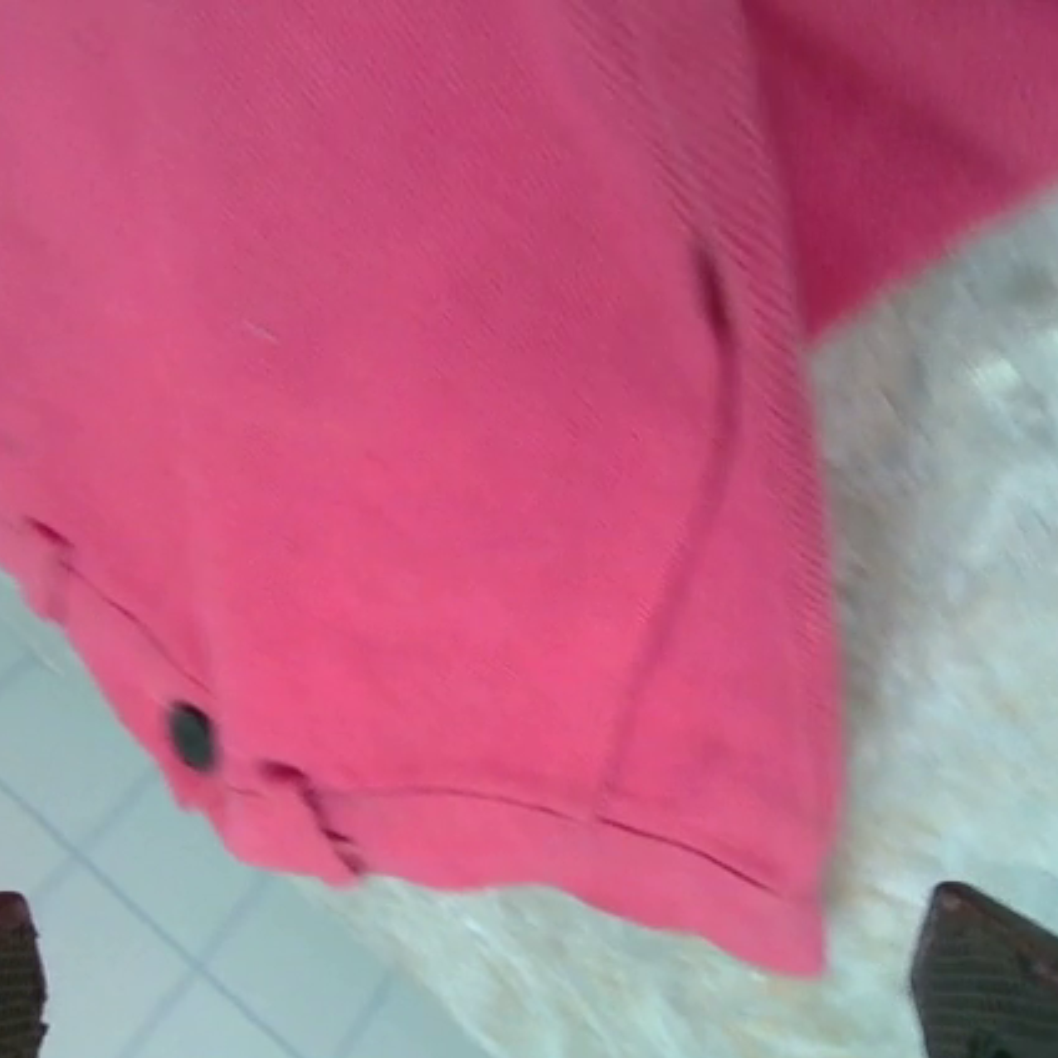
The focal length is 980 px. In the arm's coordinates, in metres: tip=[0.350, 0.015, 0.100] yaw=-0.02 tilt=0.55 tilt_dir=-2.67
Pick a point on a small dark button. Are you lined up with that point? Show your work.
Small dark button: at (192, 733)
Going straight down, the gripper lands at: (732, 498)
Offset right in the picture ≈ -0.137 m
Offset up in the picture ≈ -0.122 m
Picture right, in the arm's axes = (cos(yaw), sin(yaw)) = (cos(-0.02), sin(-0.02)) = (1.000, -0.020)
Picture up, in the arm's axes = (-sin(yaw), cos(yaw)) = (0.020, 1.000)
Move = offset right × picture right + offset up × picture up = -0.137 × (1.000, -0.020) + (-0.122) × (0.020, 1.000) = (-0.139, -0.119) m
Target = tip + move = (0.350, 0.015) + (-0.139, -0.119) = (0.211, -0.104) m
Distance to move = √((-0.139)² + (-0.119)²) = 0.183 m
Lined up (within 0.02 m)? 0.183 ≥ 0.02, so no
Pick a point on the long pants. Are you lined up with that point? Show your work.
Long pants: at (367, 424)
Going straight down, the gripper lands at: (732, 498)
Offset right in the picture ≈ -0.069 m
Offset up in the picture ≈ -0.006 m, ignoring height (the point only appears above the landing spot because of the viewpoint)
Picture right, in the arm's axes = (cos(yaw), sin(yaw)) = (cos(-0.02), sin(-0.02)) = (1.000, -0.020)
Picture up, in the arm's axes = (-sin(yaw), cos(yaw)) = (0.020, 1.000)
Move = offset right × picture right + offset up × picture up = -0.069 × (1.000, -0.020) + (-0.006) × (0.020, 1.000) = (-0.069, -0.005) m
Target = tip + move = (0.350, 0.015) + (-0.069, -0.005) = (0.281, 0.010) m
Distance to move = √((-0.069)² + (-0.005)²) = 0.069 m
Lined up (within 0.02 m)? 0.069 ≥ 0.02, so no
